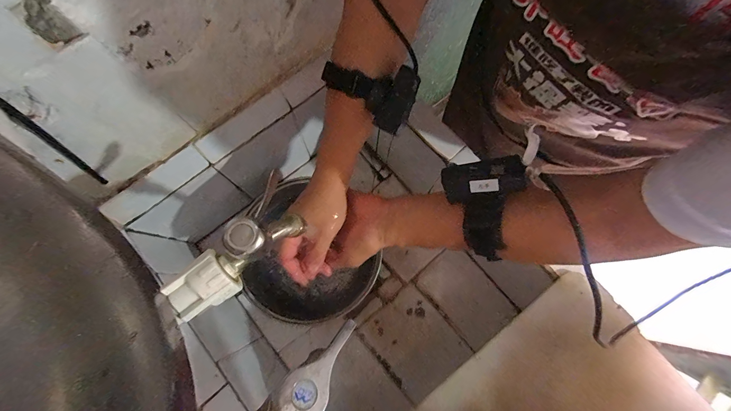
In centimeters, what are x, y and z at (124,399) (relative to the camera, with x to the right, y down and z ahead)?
(-14.3, 11.5, 18.3)

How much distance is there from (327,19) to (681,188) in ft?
1.375

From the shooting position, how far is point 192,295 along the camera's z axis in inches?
8.97

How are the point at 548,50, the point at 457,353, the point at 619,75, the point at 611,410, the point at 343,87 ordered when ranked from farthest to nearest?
1. the point at 457,353
2. the point at 611,410
3. the point at 343,87
4. the point at 548,50
5. the point at 619,75

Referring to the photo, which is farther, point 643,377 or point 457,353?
point 457,353

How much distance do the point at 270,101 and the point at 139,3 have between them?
8.17 inches

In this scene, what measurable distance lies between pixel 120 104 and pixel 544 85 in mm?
432

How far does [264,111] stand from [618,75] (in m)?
0.425

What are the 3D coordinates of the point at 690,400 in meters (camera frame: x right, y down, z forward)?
(0.390, 0.234, 0.372)

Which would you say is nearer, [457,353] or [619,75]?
[619,75]

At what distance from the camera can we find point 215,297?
0.227 metres

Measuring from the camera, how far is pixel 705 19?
6.21 inches

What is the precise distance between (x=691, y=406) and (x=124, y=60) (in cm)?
73.6

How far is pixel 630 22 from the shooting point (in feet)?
0.622

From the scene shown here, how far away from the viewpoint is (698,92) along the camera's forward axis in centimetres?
18.3

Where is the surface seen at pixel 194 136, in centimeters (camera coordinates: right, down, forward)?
(-24.1, -9.7, 43.6)

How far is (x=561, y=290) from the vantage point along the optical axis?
41.6cm

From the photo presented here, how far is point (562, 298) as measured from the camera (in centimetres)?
41.2

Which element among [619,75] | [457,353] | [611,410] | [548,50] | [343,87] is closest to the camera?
[619,75]

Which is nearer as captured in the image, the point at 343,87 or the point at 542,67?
the point at 542,67

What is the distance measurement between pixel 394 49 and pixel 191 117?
0.896 ft

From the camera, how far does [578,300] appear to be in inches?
16.06

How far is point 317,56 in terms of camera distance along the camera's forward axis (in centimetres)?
46.9
